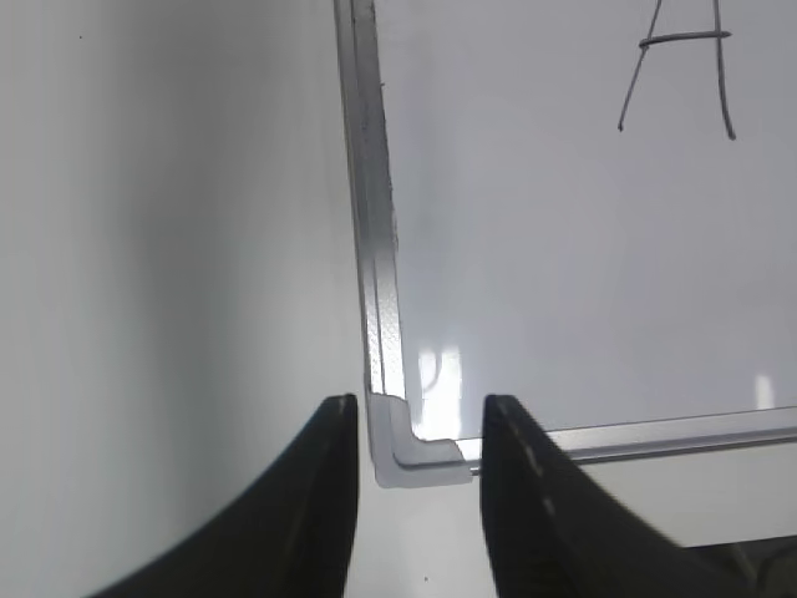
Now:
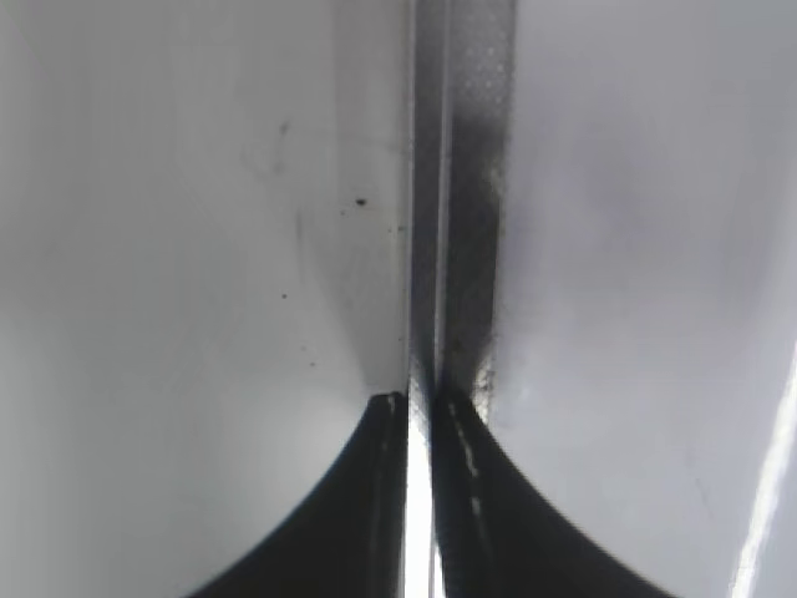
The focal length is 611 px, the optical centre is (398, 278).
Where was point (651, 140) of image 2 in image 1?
out of view
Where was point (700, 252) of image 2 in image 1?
out of view
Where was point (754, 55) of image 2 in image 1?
out of view
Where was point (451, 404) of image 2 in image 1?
on the gripper
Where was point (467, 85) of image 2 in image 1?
out of view
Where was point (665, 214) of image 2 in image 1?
out of view
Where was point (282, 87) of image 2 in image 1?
out of view
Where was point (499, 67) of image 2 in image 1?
out of view
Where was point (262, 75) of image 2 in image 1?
out of view
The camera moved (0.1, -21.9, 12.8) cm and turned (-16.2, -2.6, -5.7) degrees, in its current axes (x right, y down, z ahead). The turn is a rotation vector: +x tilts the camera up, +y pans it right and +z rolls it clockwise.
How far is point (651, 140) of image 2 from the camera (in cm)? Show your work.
In image 1: out of view, so can't triangulate
Depth ~ 10.4 cm
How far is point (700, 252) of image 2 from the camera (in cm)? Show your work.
In image 1: out of view, so can't triangulate
Depth ~ 11.1 cm
